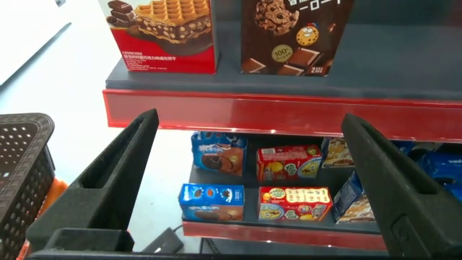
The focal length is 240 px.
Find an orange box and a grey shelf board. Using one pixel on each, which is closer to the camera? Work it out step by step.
Orange box: at (291, 203), depth ≈ 49.7 cm
Grey shelf board: at (330, 178), depth ≈ 61.4 cm
Compare the depths: 49.7 < 61.4
Closer: orange box
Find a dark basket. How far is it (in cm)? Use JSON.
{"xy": [26, 128], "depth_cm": 30.3}
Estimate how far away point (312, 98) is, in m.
0.23
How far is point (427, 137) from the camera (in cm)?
24.3
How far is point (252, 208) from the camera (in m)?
0.56
